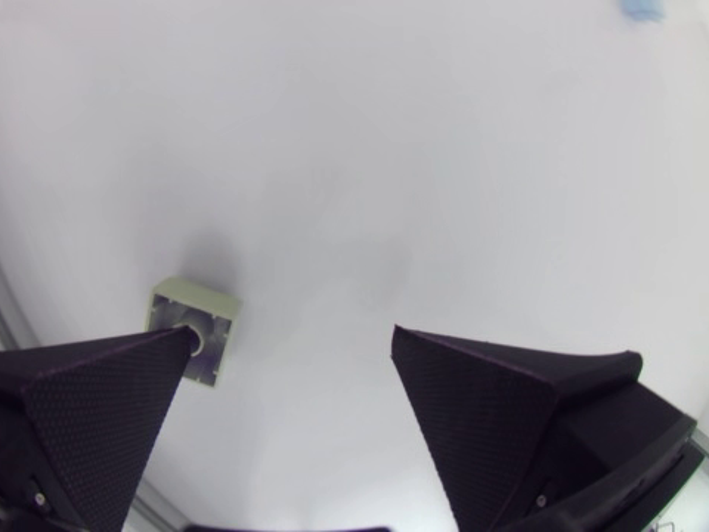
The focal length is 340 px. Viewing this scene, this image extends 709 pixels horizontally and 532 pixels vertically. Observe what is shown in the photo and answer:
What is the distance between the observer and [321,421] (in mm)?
147

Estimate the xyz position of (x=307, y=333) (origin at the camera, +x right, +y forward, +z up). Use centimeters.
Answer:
(-1.9, 13.6, -2.8)

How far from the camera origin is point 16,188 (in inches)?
3.79

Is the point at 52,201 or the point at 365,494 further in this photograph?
the point at 365,494

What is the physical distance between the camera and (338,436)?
0.151 metres

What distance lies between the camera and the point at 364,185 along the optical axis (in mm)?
127

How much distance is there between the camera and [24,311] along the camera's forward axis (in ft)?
0.357

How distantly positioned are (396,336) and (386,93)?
9.2 cm

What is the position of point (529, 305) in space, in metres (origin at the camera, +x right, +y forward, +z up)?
(0.090, 0.154, -0.020)

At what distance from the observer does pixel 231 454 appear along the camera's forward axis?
0.475 feet

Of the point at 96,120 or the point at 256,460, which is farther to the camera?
the point at 256,460

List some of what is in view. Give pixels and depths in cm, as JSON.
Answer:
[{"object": "brick", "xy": [194, 321], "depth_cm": 10.4}]

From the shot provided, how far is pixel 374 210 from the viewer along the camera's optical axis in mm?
130

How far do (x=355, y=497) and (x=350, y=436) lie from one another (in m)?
0.053

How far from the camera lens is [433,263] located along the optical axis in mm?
139

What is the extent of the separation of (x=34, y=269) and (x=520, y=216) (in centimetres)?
23.4

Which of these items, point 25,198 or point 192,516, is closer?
point 25,198

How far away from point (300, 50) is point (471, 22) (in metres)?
0.084
